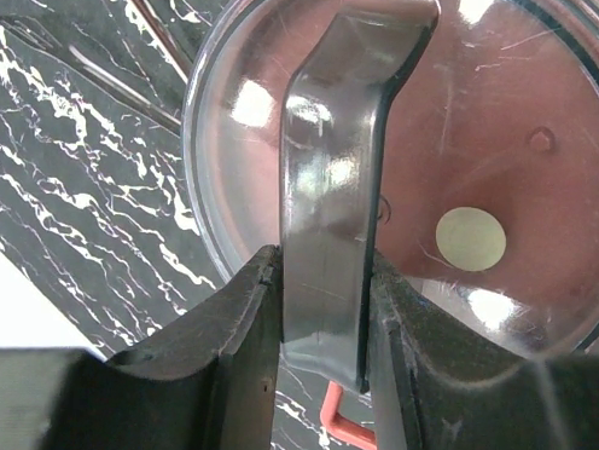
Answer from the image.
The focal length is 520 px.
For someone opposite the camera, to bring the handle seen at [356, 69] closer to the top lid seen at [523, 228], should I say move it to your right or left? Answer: left
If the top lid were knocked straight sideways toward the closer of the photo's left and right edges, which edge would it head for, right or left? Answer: right
